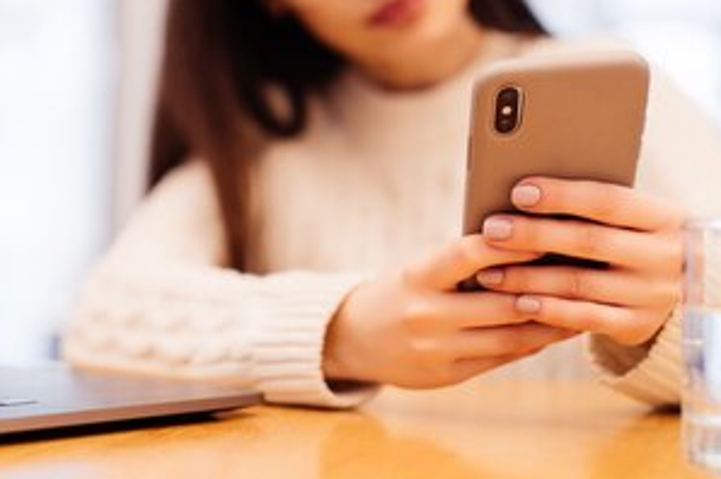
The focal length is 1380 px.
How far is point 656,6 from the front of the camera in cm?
614

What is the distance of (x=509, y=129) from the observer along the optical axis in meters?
0.67

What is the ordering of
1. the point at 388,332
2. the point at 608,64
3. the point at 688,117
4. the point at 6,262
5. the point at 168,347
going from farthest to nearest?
the point at 6,262
the point at 688,117
the point at 168,347
the point at 388,332
the point at 608,64

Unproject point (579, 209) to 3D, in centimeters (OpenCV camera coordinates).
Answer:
(11, -2, 69)

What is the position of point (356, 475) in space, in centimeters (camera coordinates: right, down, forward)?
(0, 10, 58)

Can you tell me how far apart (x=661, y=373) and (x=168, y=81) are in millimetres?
784

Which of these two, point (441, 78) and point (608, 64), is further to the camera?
point (441, 78)

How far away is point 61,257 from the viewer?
5510mm

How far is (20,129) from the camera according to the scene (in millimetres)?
5371

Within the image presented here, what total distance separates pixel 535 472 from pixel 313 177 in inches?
34.9

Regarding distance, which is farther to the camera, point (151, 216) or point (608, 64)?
point (151, 216)

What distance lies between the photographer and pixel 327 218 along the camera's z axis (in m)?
1.45

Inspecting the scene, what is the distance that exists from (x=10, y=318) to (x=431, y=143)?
13.7 ft

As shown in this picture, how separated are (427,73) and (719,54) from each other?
4.94 m

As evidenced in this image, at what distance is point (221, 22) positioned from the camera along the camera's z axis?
4.80 ft

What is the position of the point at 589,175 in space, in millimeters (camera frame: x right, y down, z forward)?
(113, -32, 696)

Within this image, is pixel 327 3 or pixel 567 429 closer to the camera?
pixel 567 429

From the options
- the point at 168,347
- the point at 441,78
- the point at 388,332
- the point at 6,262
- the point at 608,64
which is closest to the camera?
the point at 608,64

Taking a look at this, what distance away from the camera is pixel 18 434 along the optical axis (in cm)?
65

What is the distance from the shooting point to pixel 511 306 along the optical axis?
75 cm

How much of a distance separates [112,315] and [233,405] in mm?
314

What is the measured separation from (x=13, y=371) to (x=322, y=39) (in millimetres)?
697

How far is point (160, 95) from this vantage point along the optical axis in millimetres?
1449
